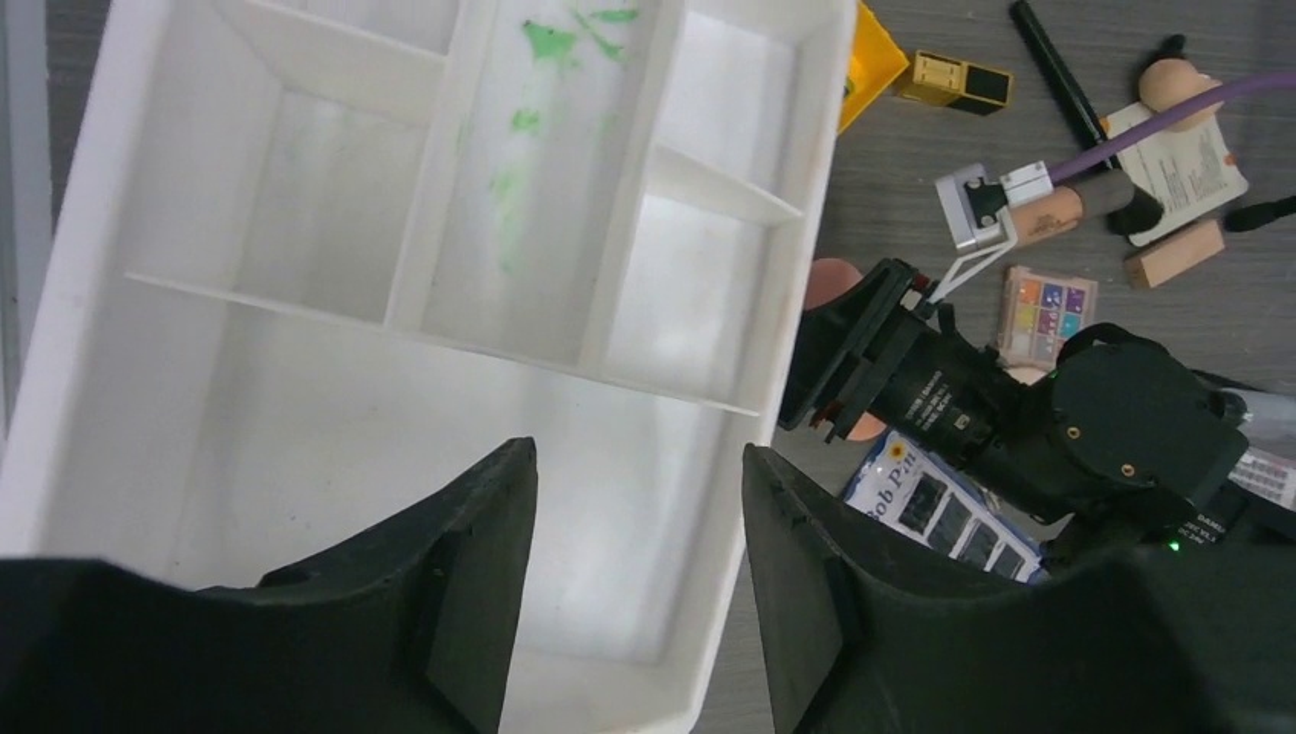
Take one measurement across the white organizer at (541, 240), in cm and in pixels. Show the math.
Physical span ~ 17.2 cm
Edge pixels: (60, 221), (781, 389)
Span in the image = sqrt((781 - 60)**2 + (389 - 221)**2) = 740 px
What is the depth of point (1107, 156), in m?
0.45
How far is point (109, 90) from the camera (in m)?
0.12
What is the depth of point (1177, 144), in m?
0.49
